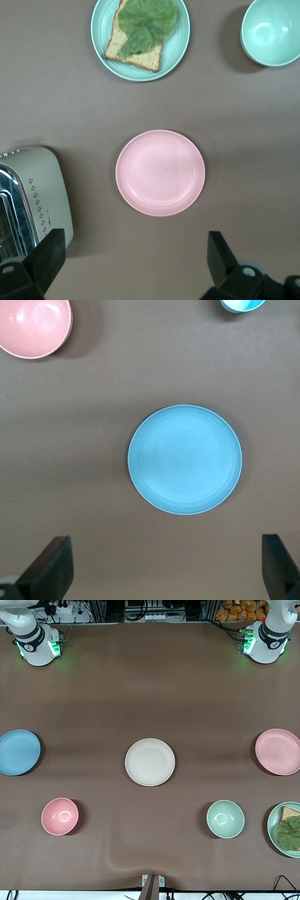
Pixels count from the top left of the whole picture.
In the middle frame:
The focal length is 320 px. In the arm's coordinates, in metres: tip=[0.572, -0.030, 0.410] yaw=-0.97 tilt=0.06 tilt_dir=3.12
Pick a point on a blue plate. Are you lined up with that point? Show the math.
Blue plate: pixel (185, 459)
Spot straight below the gripper: (188, 417)
Offset right in the image ≈ -0.007 m
Offset up in the image ≈ -0.077 m
Image right, in the arm's axes = (cos(yaw), sin(yaw)) = (cos(-0.97), sin(-0.97)) = (0.565, -0.825)
Image up, in the arm's axes = (-sin(yaw), cos(yaw)) = (0.825, 0.565)
Move = offset right × image right + offset up × image up = -0.007 × (0.565, -0.825) + (-0.077) × (0.825, 0.565) = (-0.067, -0.038) m
Goal = tip + move = (0.572, -0.030) + (-0.067, -0.038) = (0.505, -0.068) m
Length of the move = √((-0.067)² + (-0.038)²) = 0.077 m
Lined up (within 0.02 m)? 0.077 ≥ 0.02, so no
